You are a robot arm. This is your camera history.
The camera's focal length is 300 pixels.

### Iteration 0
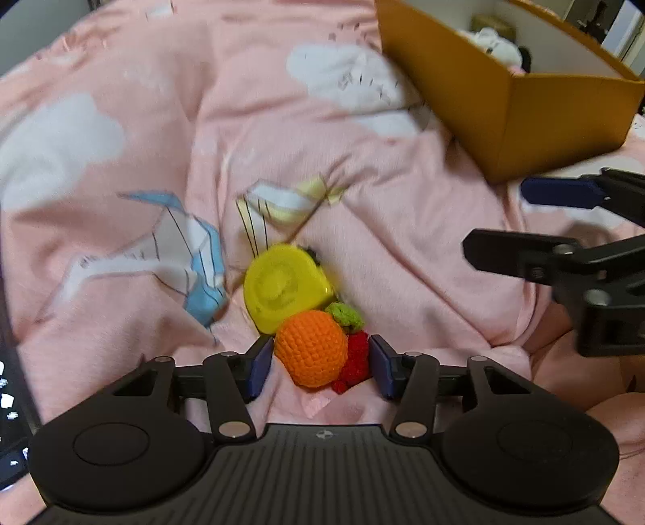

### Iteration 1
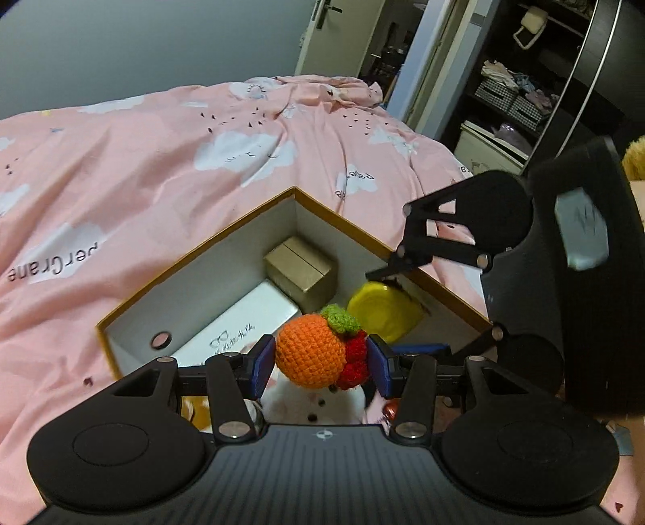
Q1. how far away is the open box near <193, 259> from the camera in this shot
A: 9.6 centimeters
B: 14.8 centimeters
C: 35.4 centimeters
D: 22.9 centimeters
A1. D

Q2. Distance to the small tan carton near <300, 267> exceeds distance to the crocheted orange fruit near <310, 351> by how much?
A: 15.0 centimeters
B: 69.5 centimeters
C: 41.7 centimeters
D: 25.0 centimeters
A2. A

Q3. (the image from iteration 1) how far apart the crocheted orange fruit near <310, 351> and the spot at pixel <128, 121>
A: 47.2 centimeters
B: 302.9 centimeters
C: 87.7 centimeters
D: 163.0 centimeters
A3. A

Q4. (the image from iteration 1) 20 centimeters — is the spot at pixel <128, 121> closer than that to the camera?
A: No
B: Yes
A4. A

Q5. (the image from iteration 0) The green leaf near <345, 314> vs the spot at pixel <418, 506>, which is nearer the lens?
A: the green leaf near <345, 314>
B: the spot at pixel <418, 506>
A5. B

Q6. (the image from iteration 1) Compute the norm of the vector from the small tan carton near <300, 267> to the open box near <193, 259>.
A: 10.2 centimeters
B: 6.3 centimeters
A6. A

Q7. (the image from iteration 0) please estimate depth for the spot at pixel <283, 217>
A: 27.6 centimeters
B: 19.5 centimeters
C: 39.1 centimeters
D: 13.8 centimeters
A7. B

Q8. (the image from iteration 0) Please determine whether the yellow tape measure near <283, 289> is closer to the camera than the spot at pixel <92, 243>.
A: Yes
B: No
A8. B

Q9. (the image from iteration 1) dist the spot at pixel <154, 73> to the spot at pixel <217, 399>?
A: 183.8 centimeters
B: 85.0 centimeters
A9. A

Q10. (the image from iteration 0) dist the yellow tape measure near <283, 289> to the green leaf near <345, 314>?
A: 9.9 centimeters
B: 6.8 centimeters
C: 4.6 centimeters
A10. C

